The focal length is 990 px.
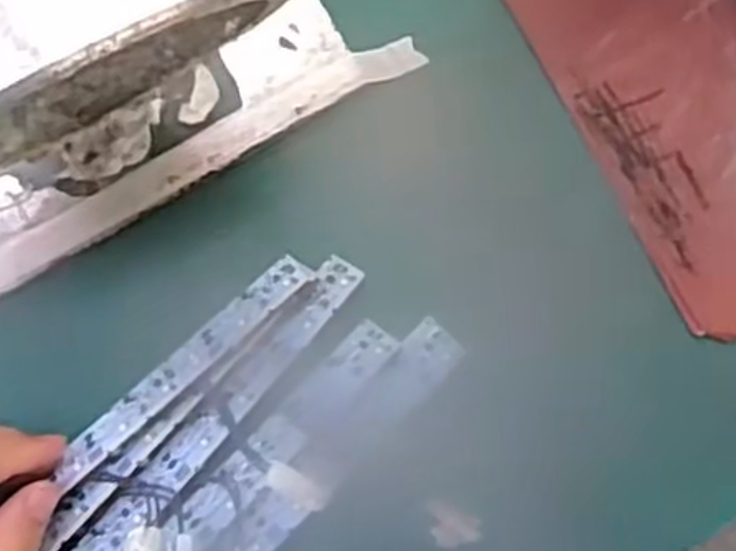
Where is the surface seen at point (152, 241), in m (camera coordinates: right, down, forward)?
(-0.095, -0.014, 0.448)

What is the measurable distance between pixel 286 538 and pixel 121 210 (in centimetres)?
15.8

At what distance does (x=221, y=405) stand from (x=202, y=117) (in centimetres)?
13.0

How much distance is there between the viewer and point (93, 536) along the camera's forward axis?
0.40m

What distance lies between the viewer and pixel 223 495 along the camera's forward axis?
1.321ft

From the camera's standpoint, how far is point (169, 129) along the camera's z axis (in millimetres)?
451

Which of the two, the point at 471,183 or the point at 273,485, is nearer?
the point at 273,485

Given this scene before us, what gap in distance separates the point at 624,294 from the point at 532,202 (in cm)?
5.7

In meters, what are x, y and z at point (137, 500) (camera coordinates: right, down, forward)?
(-0.094, 0.092, 0.400)

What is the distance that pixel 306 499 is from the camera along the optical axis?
0.41 metres

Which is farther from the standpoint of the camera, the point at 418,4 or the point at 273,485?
the point at 418,4

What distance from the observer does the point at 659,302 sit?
0.43m

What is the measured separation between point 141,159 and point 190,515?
15.6cm

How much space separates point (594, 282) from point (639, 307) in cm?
2.3

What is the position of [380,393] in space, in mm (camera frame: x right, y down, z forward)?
(5, 50, 417)

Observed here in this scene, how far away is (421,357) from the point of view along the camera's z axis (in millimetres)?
422

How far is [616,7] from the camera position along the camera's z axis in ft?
1.52

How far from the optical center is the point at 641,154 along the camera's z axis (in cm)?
44.7

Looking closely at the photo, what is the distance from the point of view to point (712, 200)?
0.44m

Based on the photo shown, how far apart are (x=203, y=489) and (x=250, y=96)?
0.17 m
